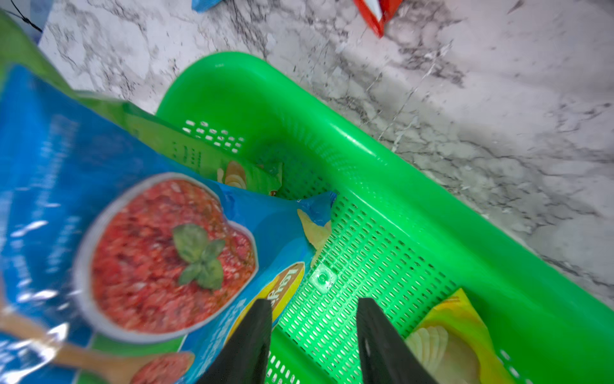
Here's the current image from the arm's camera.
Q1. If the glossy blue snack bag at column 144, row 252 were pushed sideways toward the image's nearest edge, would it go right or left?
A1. left

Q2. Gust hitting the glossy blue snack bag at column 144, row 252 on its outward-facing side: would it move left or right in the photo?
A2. right

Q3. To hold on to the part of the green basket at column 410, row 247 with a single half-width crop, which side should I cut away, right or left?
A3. left

